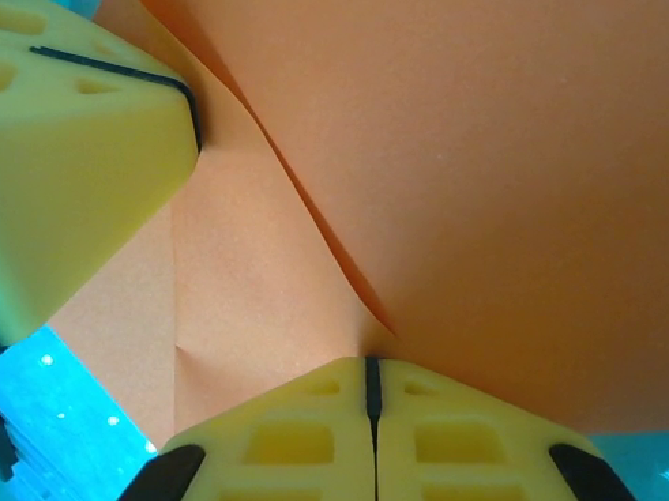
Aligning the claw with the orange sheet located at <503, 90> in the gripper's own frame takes 1.4 centimeters right and 5.6 centimeters up.
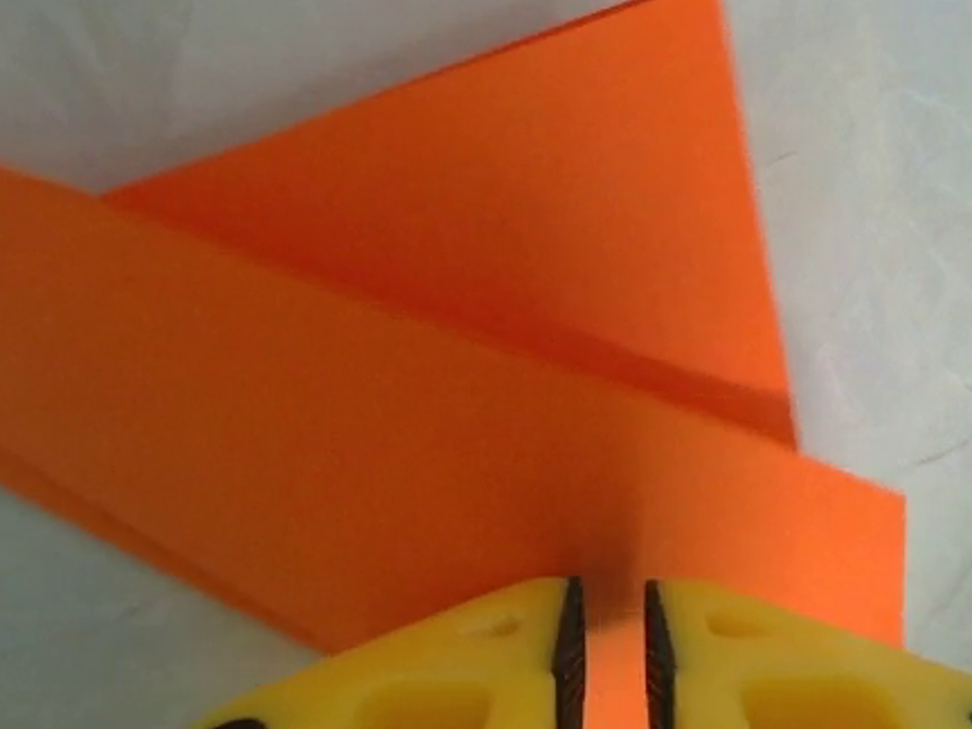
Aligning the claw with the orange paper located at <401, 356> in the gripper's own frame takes 2.0 centimeters left and 3.1 centimeters up.
